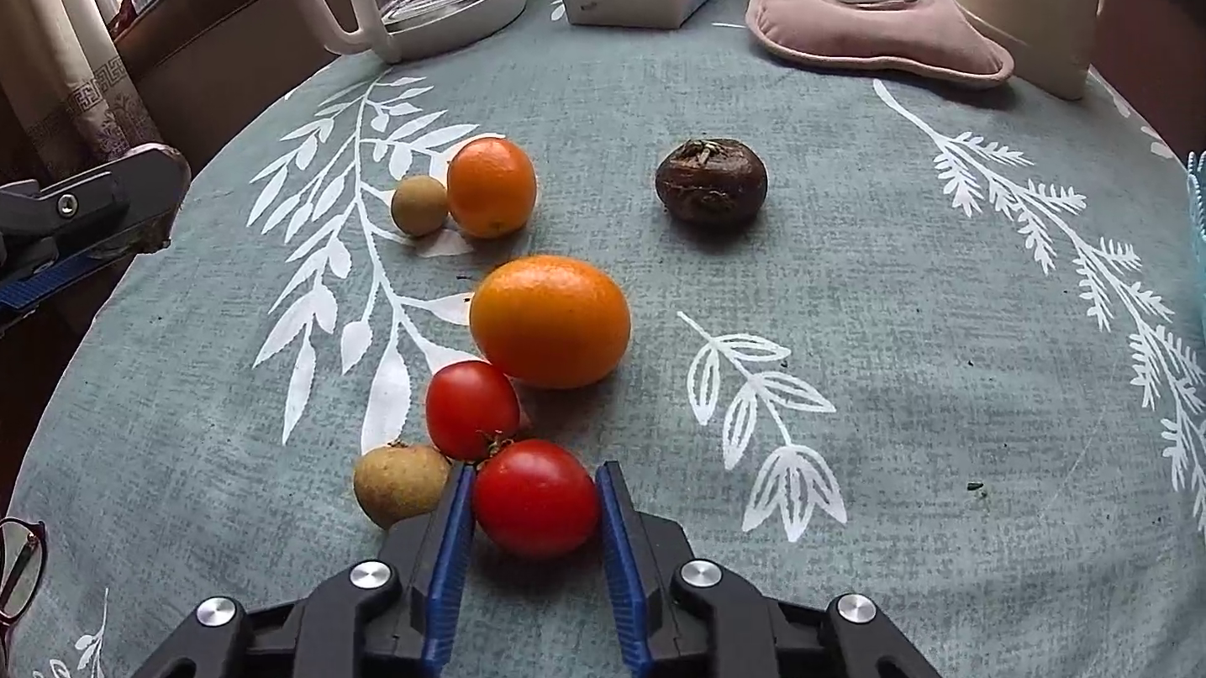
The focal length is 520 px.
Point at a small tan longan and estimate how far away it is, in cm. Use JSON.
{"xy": [418, 204], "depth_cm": 20.4}
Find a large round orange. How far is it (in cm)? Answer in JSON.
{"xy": [549, 320], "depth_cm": 13.1}
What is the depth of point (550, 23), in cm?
34.6
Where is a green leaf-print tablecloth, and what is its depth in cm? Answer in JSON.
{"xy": [914, 320], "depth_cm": 12.8}
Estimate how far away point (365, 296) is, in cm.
20.1
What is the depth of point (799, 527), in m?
0.11
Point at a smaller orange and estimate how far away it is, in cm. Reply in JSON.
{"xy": [492, 187], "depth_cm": 18.1}
